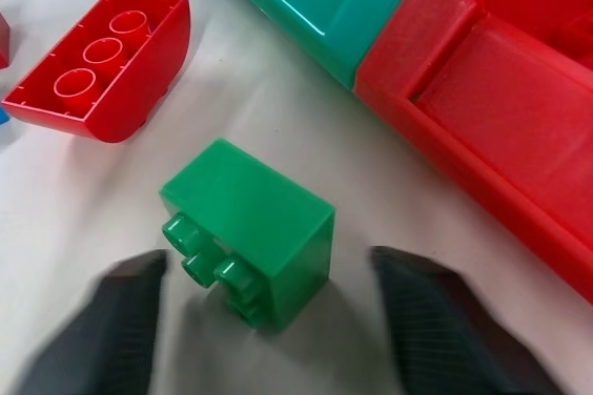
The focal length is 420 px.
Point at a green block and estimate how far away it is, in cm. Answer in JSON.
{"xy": [247, 233], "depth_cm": 8.7}
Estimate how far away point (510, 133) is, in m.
0.074
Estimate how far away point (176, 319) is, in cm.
10.6
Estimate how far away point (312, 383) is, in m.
0.093
